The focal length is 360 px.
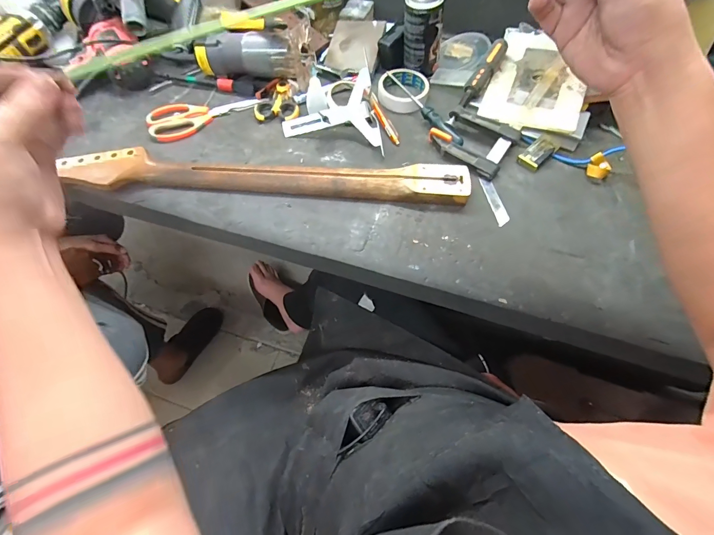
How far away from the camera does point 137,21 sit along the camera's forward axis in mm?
612

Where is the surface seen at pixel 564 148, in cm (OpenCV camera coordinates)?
(33.8, -19.4, 58.1)

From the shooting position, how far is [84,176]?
0.521 m

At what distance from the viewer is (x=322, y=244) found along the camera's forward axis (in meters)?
0.487

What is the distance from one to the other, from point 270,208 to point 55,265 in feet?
0.885

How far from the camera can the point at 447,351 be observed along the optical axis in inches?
20.82

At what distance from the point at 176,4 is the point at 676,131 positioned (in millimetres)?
808

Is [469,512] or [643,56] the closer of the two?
[469,512]

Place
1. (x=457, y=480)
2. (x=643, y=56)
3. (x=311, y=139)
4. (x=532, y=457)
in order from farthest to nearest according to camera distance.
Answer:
(x=311, y=139)
(x=643, y=56)
(x=457, y=480)
(x=532, y=457)

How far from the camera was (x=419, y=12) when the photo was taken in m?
0.591

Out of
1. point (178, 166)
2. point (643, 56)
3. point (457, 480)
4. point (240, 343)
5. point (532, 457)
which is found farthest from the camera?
point (240, 343)

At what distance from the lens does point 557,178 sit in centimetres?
55.3

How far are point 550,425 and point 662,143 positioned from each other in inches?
10.43

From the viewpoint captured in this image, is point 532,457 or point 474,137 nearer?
point 532,457

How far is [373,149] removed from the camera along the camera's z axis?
0.576 m

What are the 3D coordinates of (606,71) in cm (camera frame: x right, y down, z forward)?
(22.2, -17.4, 31.9)

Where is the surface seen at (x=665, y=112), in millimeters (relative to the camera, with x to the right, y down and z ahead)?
(263, -132, 306)

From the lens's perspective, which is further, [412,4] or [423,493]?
[412,4]

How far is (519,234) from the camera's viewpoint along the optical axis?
50.2 centimetres

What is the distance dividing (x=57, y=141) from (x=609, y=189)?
68.4 centimetres

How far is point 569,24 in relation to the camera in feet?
1.109

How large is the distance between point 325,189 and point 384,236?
0.113 m

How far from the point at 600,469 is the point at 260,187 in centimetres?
49.2
